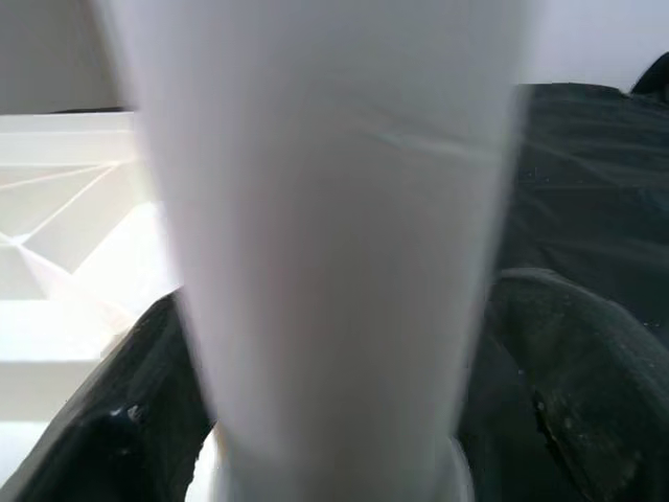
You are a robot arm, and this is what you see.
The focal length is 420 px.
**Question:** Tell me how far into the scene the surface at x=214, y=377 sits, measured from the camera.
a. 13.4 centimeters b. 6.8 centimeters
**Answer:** b

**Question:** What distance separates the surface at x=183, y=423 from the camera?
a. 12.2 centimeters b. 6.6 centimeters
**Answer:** b

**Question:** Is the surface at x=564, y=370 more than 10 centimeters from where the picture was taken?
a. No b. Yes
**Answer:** a

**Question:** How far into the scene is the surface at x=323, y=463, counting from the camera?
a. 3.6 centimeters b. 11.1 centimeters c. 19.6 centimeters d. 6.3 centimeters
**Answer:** d

